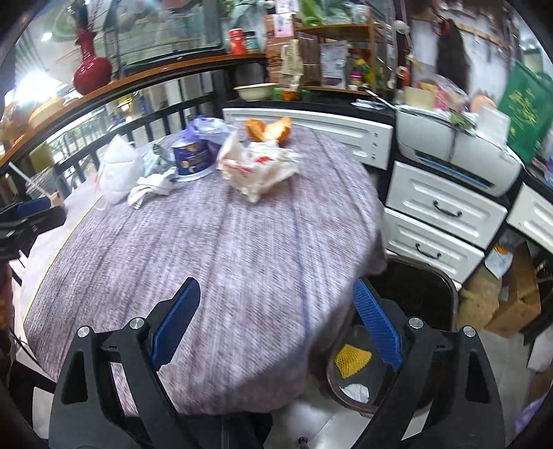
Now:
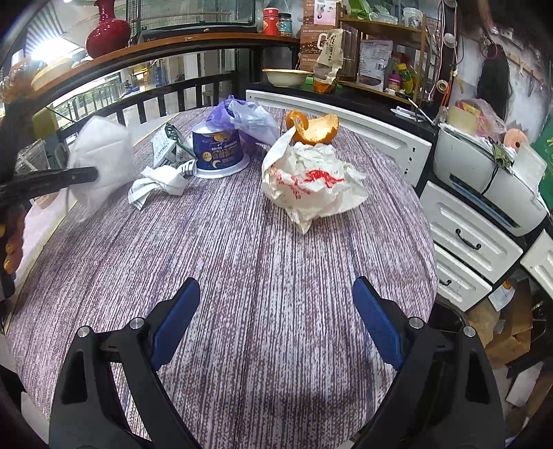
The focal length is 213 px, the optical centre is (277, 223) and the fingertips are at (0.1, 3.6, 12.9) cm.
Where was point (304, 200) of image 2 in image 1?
[249, 178]
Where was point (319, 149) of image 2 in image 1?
[265, 143]
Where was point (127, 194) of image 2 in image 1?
[127, 199]
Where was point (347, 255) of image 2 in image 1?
[289, 213]
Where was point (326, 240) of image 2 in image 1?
[272, 206]
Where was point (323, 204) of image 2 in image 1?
[262, 177]
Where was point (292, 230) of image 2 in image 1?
[247, 203]
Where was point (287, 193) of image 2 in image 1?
[236, 175]
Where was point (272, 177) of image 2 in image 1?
[224, 165]
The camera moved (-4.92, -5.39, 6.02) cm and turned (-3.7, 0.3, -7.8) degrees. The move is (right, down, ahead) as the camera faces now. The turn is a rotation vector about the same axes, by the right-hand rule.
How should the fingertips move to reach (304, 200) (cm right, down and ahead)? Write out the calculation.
Same point in image 1: (249, 178)
Lens distortion: small
With the camera's turn undone = (249, 178) rotated by (3.7, -0.3, 7.8) degrees = (255, 160)
Disparity in x = 255 - 304 = -49 px
Pixels from centre = 255 - 277 = -22 px
Depth = (focal length · move right - pixels from centre · move ahead) / disparity = (213 · (-4.92) - (-22) · 6.02) / (-49) = (-1047.96 - (-132.44)) / (-49) = -915.52 / (-49) = 18.7 cm
Right of the camera = (x - centre x) · depth / focal length = (304 - 277) · 18.7 / 213 = 2.4 cm
Down from the camera = (y - centre y) · depth / focal length = (200 - 223) · 18.7 / 213 = -2.0 cm
Offset = (right, down, depth) - fingertips = (2.4, -2.0, 18.7) - (0.1, 3.6, 12.9) = (2.3, -5.6, 5.8) cm
Would the fingertips close on that exact spot? no
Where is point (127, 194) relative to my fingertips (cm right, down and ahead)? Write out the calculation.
Same point in image 1: (127, 199)
Lens distortion: too large to triangulate
Depth by eye ≈ 24.4 cm
Right of the camera ≈ -21.2 cm
Down from the camera ≈ -4.1 cm
Offset = (right, down, depth) - fingertips = (-21.2, -4.1, 24.4) - (0.1, 3.6, 12.9) = (-21.3, -7.7, 11.5) cm
Would the fingertips close on that exact spot? no
